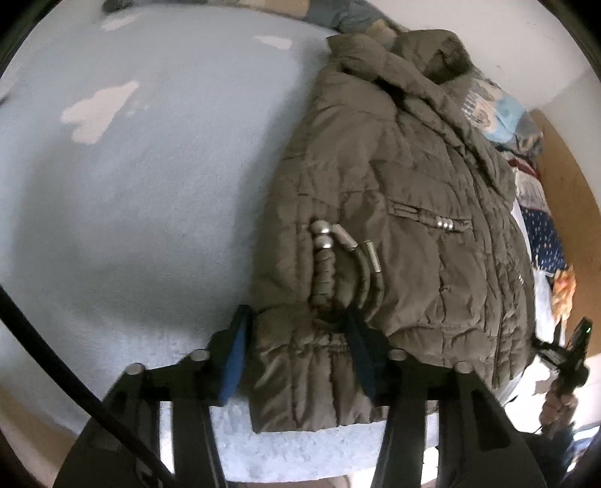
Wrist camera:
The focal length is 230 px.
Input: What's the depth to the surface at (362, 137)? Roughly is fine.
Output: ~6 in
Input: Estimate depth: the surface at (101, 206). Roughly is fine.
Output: ~4 in
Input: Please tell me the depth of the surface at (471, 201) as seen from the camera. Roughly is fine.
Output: ~9 in
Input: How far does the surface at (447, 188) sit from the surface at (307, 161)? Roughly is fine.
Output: ~6 in
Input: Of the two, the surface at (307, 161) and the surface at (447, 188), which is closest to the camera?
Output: The surface at (307, 161)
